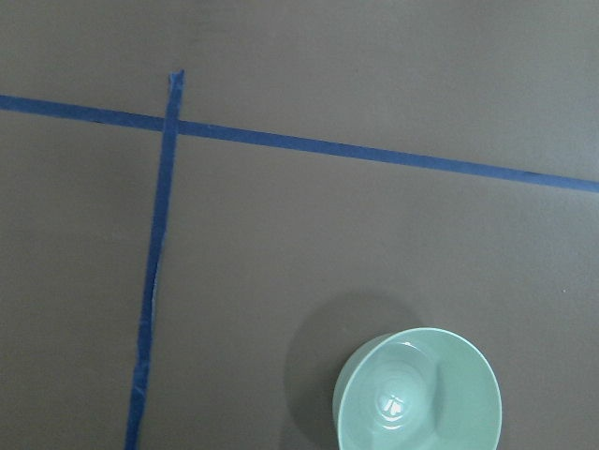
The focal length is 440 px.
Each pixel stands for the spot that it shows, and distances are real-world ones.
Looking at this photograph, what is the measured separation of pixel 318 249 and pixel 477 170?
0.487 feet

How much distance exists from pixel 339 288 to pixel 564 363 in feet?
0.681

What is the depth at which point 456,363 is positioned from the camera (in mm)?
319

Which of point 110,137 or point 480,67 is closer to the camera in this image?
point 110,137

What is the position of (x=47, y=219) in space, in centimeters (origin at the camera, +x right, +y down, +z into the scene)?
(-15.8, -0.5, 27.2)

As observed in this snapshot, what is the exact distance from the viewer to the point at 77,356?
10.67 inches

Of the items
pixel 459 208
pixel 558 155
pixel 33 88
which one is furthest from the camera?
pixel 558 155

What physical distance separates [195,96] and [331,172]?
0.359 feet

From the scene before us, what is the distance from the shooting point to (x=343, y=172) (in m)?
0.322

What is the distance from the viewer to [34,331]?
266mm

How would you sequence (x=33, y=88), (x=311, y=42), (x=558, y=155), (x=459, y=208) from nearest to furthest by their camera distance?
(x=33, y=88)
(x=311, y=42)
(x=459, y=208)
(x=558, y=155)

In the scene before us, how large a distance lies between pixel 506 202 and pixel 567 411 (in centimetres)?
17.9

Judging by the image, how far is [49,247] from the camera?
271 mm

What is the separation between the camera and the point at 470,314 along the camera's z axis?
0.341m

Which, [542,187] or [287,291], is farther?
[542,187]

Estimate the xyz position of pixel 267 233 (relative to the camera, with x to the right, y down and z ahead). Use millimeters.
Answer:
(-23, 4, 305)

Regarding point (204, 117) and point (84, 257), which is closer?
point (84, 257)

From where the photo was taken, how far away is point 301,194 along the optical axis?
1.026 ft

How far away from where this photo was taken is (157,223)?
28.7 cm

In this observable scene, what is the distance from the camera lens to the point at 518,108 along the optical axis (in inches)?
14.32

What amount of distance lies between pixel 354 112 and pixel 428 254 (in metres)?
0.121

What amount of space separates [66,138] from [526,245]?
13.82 inches

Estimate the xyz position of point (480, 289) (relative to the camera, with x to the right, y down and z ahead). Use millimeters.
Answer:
(143, 49, 344)
